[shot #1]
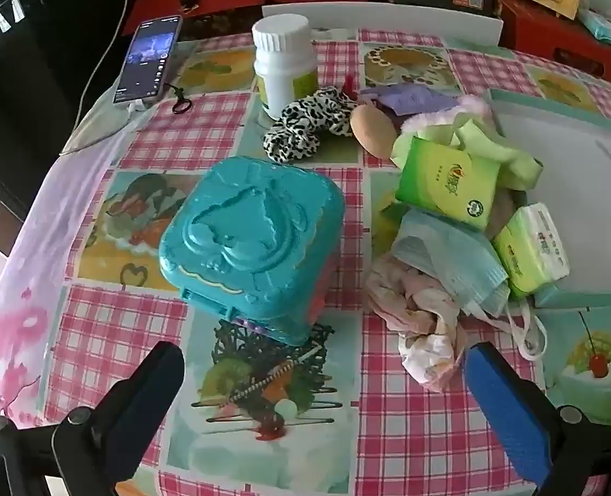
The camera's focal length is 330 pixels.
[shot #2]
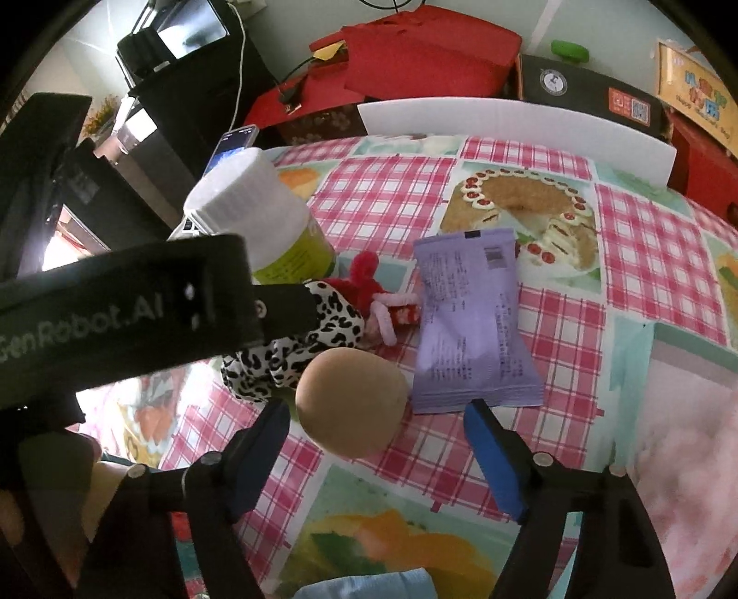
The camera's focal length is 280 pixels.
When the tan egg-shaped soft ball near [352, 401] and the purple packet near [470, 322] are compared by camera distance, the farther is the purple packet.
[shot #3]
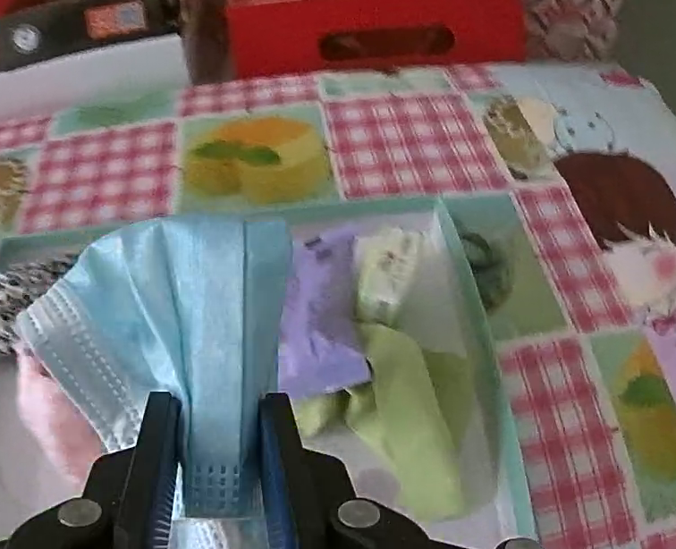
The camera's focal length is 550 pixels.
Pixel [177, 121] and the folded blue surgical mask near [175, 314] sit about 364 mm from each other.
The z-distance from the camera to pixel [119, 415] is 121 mm.
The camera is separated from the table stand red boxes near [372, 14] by 528 mm.
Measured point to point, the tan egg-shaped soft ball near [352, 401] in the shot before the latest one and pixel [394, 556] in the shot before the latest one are 79 mm apart.
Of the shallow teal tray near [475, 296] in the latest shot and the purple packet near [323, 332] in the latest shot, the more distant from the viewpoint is the shallow teal tray.
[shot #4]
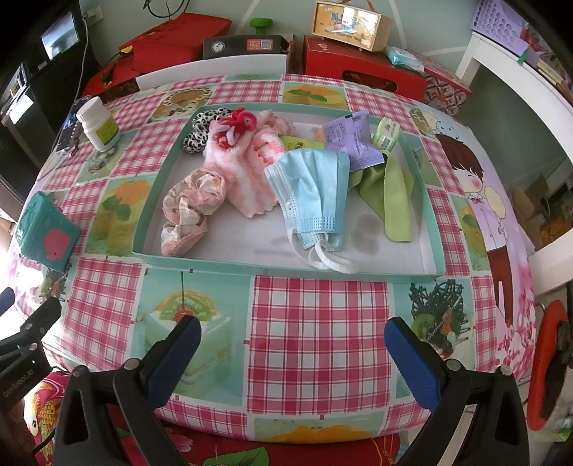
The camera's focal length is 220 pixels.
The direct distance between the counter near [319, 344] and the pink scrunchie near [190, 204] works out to 164 mm.
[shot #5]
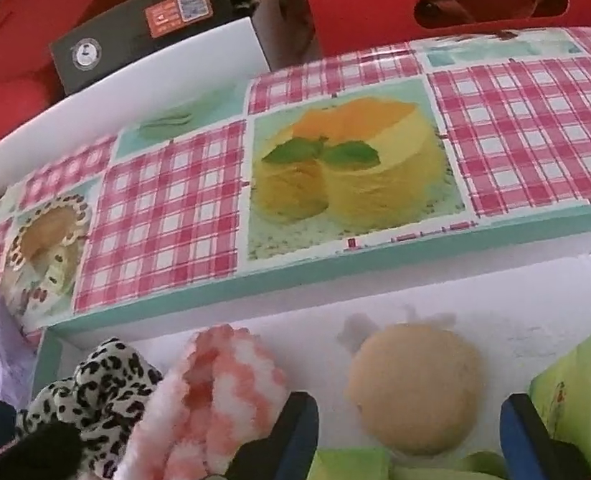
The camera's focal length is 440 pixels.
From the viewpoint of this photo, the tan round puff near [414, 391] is 151 mm away.
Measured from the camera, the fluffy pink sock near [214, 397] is 155 mm away.
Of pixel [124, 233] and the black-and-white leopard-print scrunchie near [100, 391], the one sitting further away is pixel [124, 233].
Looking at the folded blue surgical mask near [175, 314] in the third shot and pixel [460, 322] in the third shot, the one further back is pixel [460, 322] in the third shot.
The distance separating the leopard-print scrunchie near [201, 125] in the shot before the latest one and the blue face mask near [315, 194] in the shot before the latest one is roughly 160 mm.
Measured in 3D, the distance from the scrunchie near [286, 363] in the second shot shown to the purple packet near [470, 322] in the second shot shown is 88 mm.
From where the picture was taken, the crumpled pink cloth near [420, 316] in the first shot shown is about 184 mm away.
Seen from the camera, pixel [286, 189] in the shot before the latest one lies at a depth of 187 mm.
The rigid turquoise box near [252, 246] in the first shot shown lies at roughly 142 mm from the camera.
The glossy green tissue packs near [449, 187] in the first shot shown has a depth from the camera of 194 mm.
